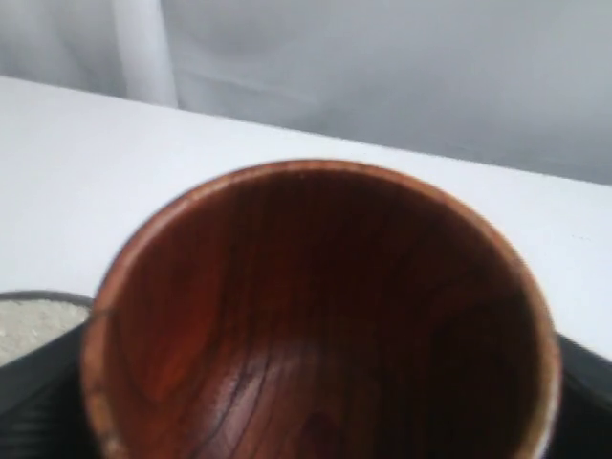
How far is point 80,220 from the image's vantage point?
1.358 ft

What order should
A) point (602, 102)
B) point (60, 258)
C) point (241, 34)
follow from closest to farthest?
point (60, 258) → point (602, 102) → point (241, 34)

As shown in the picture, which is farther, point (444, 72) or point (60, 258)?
point (444, 72)

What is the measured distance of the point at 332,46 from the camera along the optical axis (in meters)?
0.587

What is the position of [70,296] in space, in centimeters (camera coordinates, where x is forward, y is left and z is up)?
(30.5, 15.1, -5.5)

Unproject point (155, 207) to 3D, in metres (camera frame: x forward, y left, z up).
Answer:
(0.427, 0.135, 0.003)

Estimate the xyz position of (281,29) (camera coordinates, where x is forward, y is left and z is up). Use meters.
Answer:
(0.599, 0.030, 0.231)

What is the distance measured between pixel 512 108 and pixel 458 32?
0.352 feet

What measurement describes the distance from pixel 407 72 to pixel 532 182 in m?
0.205

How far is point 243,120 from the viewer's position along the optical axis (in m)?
0.710

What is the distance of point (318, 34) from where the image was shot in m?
0.584

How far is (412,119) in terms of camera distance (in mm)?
603

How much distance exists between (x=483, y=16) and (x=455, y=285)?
0.485m

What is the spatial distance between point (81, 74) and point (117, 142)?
309mm

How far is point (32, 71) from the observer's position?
774 mm

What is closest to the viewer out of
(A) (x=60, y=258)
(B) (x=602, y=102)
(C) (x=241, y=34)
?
(A) (x=60, y=258)

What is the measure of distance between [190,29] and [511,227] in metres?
0.485

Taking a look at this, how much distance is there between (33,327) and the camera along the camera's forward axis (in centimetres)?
29.1

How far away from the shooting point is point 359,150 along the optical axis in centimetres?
49.8

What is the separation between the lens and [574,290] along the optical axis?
34.8 centimetres

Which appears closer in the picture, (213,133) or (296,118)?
(213,133)

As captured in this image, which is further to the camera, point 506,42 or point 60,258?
point 506,42

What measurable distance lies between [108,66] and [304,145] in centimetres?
38.7
